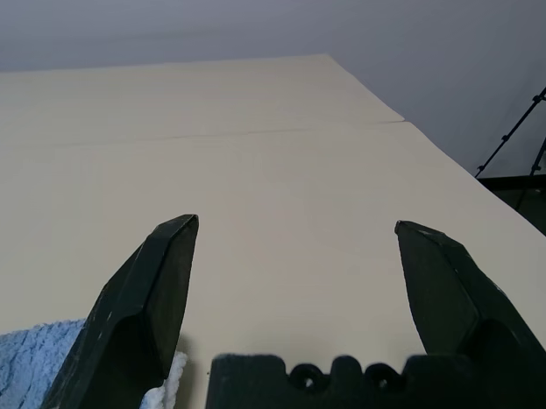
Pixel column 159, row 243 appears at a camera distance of 9 centimeters.
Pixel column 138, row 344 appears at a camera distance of 7 centimeters.
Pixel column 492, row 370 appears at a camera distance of 7 centimeters.
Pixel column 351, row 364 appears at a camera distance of 6 centimeters.
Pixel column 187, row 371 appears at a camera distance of 18 centimeters.
